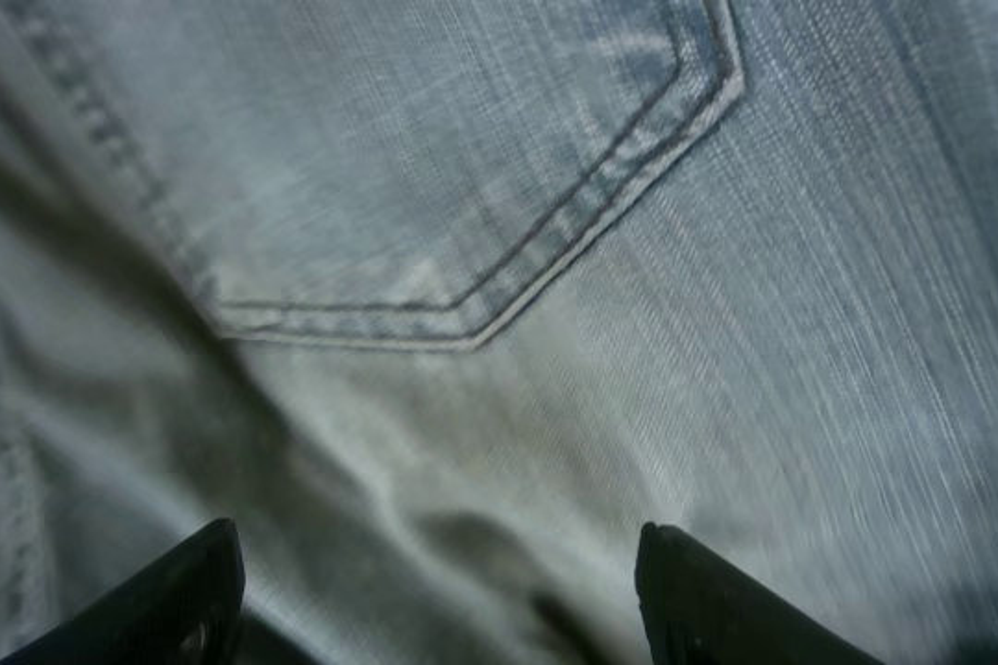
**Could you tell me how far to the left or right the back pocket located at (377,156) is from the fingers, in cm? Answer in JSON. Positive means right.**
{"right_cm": -1.5}

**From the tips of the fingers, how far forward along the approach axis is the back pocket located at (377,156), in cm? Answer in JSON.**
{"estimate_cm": 5.1}

